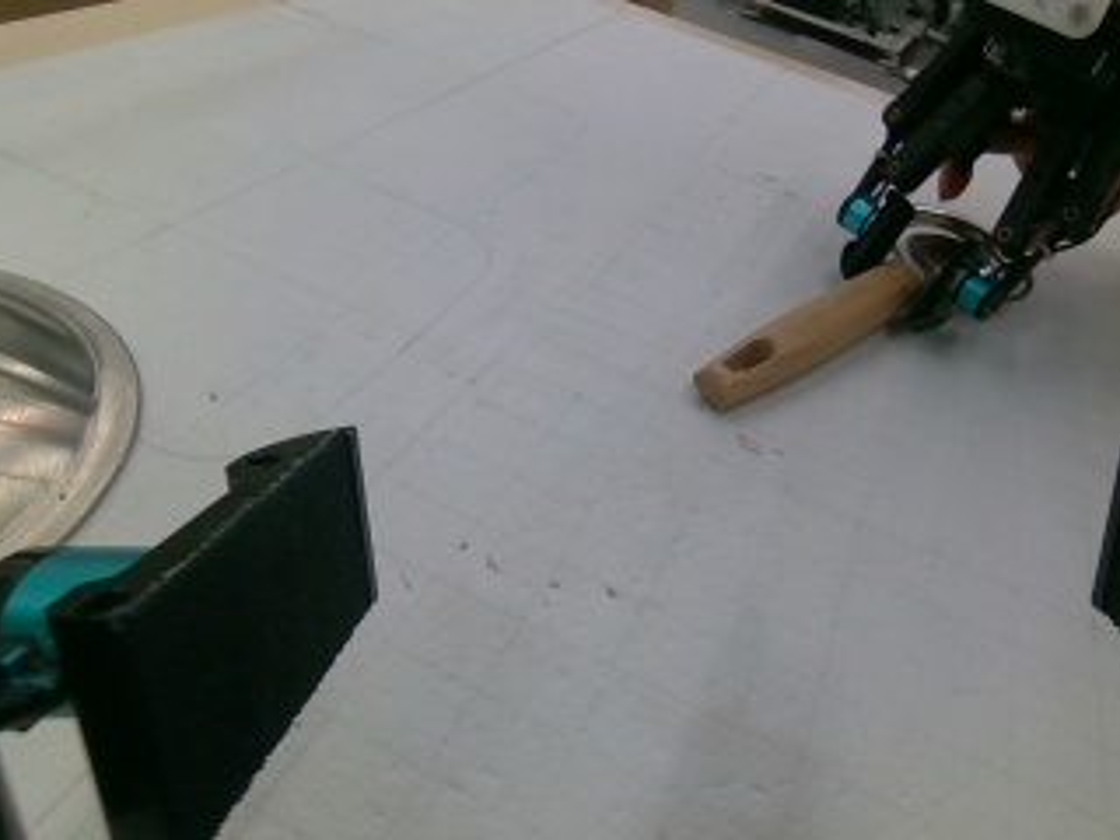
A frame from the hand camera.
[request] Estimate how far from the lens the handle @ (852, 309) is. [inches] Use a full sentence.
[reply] From where the picture was taken, the handle @ (852, 309) is about 11.2 inches away.
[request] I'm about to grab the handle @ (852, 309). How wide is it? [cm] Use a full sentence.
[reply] The handle @ (852, 309) measures 2.1 centimeters across.
